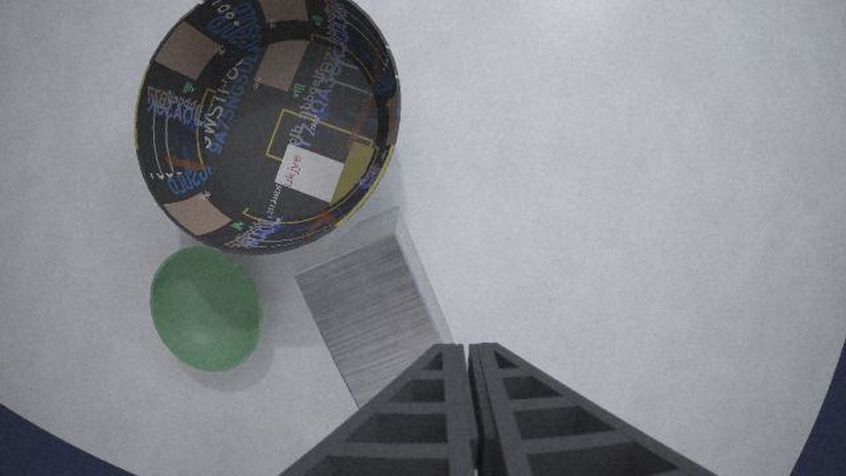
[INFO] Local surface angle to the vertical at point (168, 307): 38 degrees
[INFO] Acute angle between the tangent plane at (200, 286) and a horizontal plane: 1 degree
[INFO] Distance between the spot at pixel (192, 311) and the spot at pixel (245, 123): 17.8 centimeters
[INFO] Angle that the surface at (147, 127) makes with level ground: 88 degrees
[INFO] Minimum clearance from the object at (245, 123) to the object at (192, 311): 2.4 centimeters
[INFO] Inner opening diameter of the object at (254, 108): 19.0 centimeters
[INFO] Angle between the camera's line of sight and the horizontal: 83 degrees
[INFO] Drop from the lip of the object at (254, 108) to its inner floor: 8.6 centimeters
